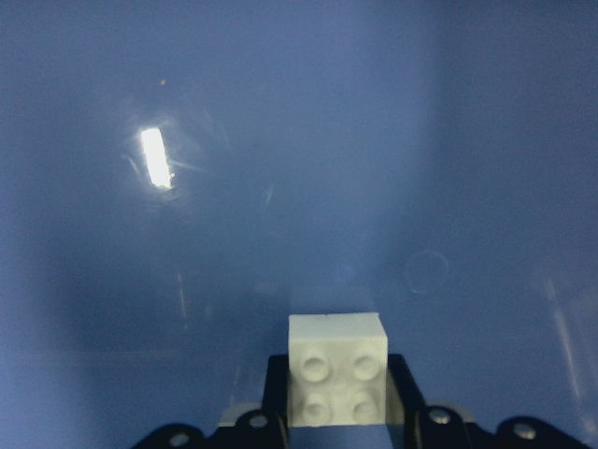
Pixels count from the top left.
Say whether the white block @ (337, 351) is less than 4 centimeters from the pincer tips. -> Yes.
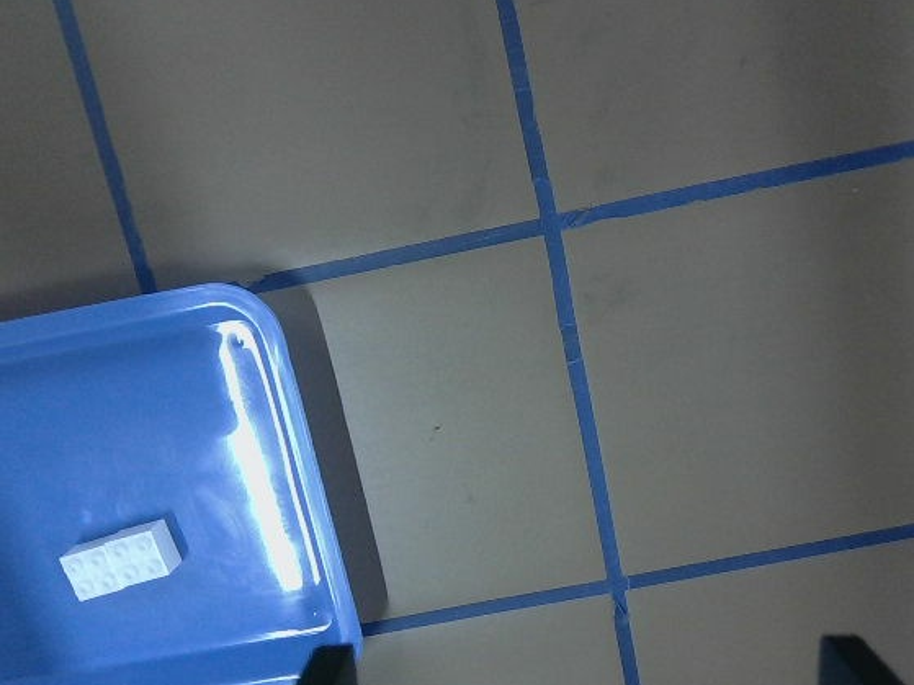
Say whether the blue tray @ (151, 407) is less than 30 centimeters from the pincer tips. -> No.
